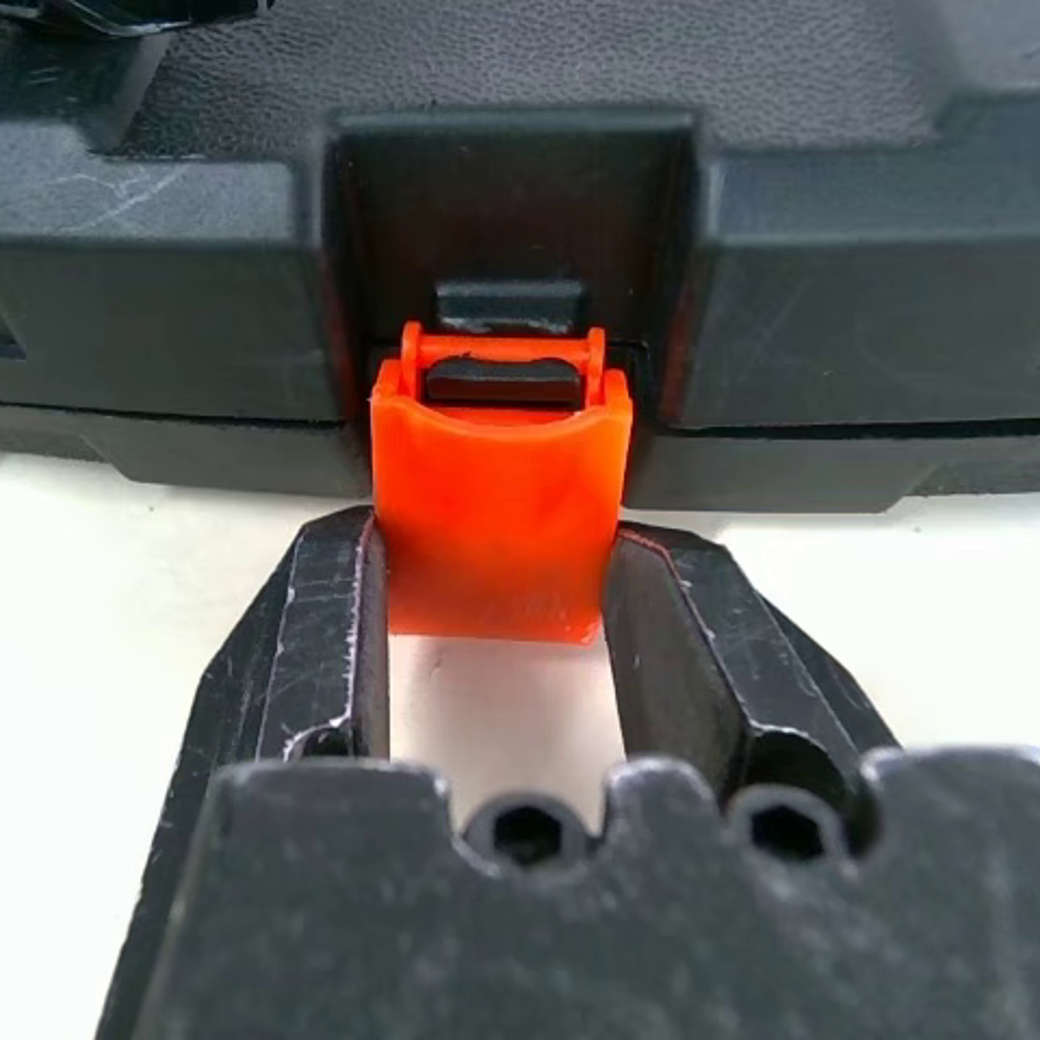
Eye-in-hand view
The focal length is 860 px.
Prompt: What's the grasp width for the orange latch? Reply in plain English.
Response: The estimated width of the orange latch is 27mm.

